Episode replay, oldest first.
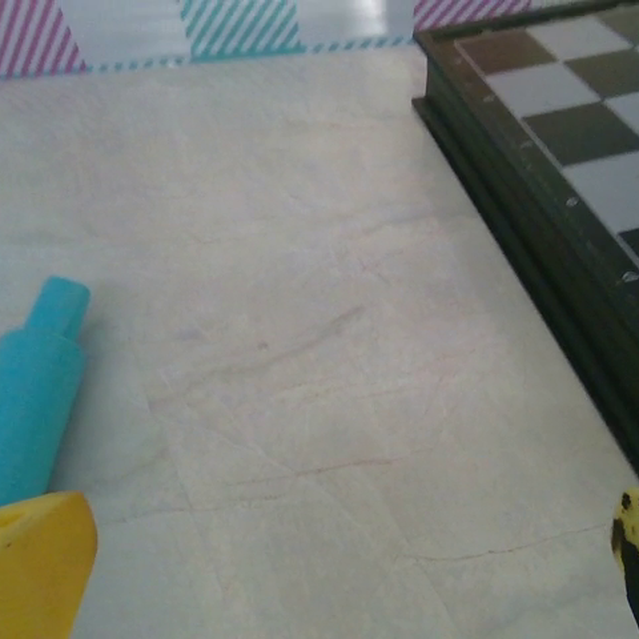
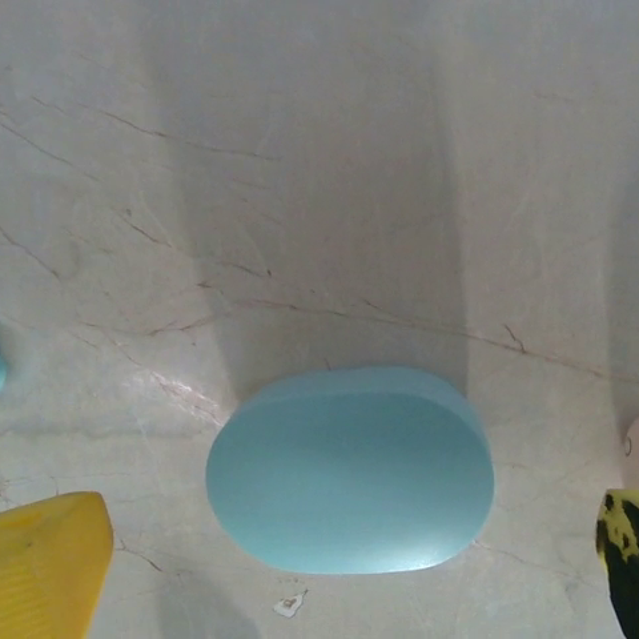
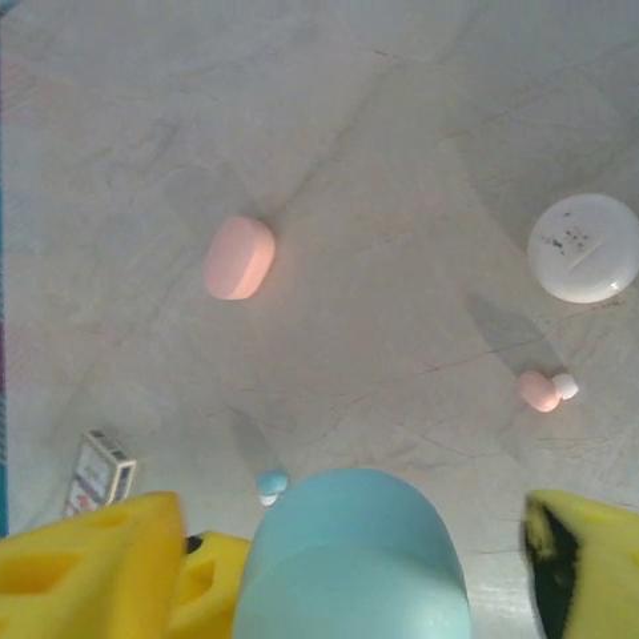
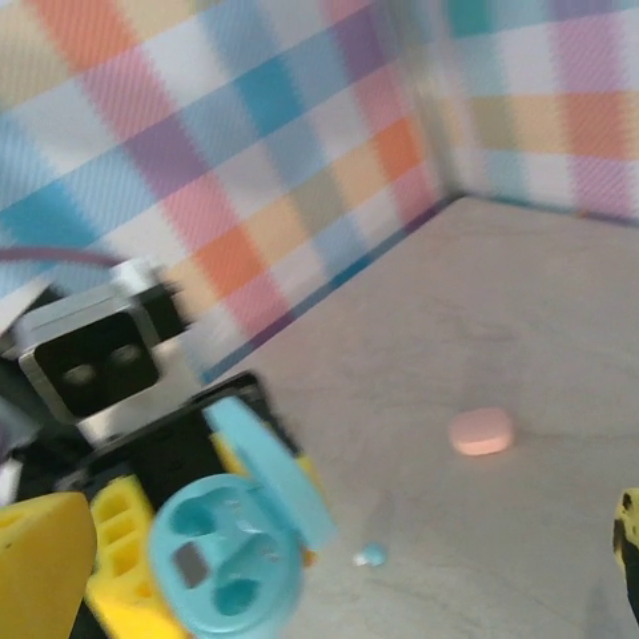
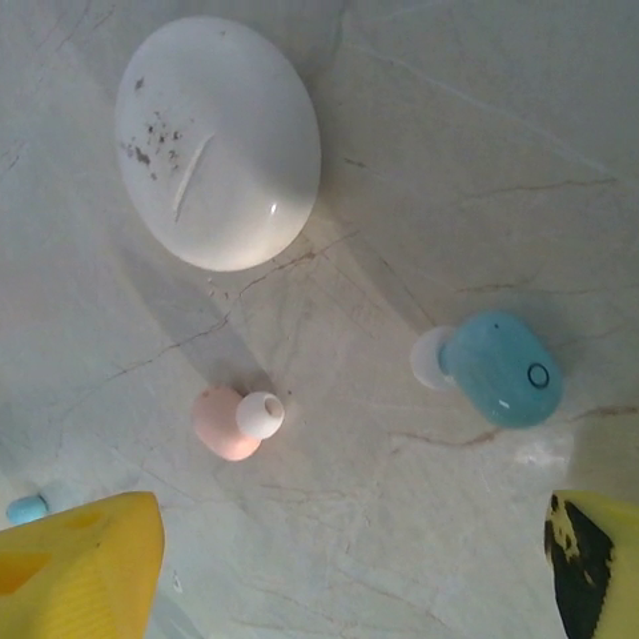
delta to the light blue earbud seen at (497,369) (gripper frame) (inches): right by 0.9; up by 1.1; forward by 0.2
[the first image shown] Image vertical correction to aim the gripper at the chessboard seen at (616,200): up
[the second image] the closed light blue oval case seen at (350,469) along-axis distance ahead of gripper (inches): 0.5
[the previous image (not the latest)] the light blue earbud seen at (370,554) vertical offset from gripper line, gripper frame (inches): down by 12.2
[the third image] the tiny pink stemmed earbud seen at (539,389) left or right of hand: right
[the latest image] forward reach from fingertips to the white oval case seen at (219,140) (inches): 1.2
